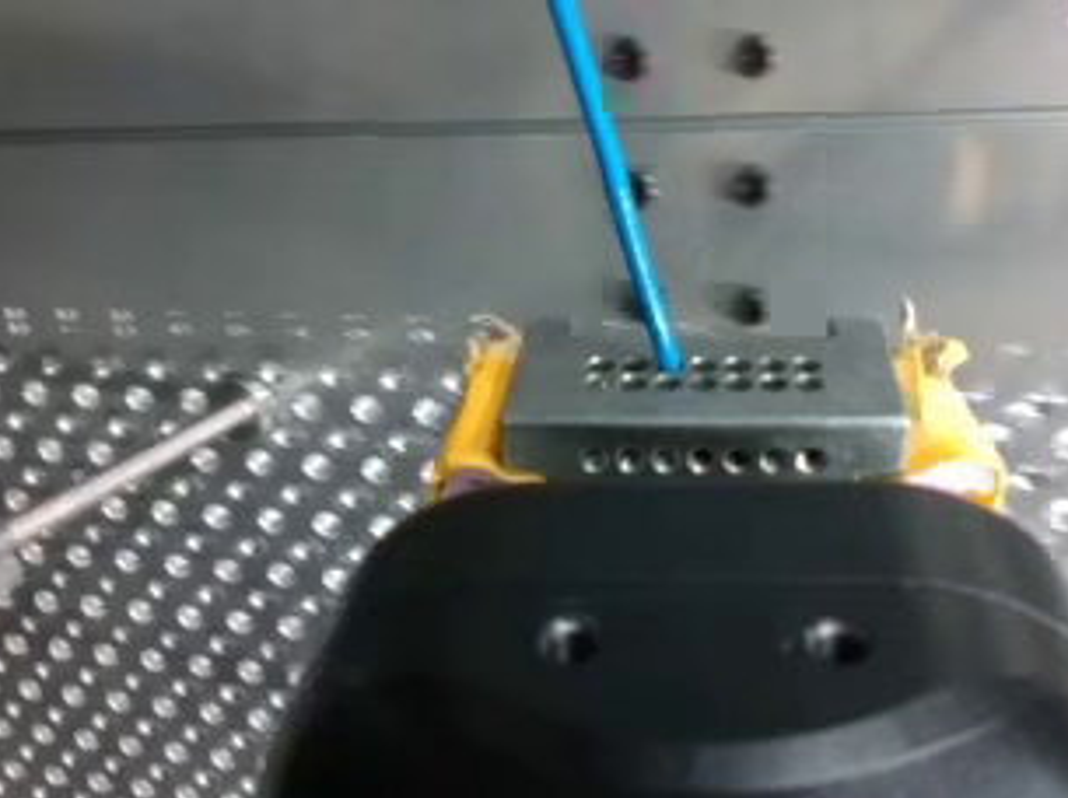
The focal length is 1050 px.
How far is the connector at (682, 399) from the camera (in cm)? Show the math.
Physical span ≈ 4.3 cm
Edge pixels: (509, 399), (901, 399)
Apparent span = 901 - 509 = 392 px
Distance = focal length * physical span / apparent span = 1050 * 4.3 / 392 = 11.5 cm
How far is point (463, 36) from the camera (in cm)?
26.6
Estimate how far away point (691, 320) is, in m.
0.28
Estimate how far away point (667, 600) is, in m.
0.07
